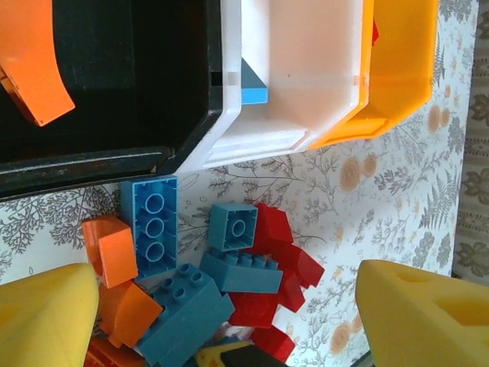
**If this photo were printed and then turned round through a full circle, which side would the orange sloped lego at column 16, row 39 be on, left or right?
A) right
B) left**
B

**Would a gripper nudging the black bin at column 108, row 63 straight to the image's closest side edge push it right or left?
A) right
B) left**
B

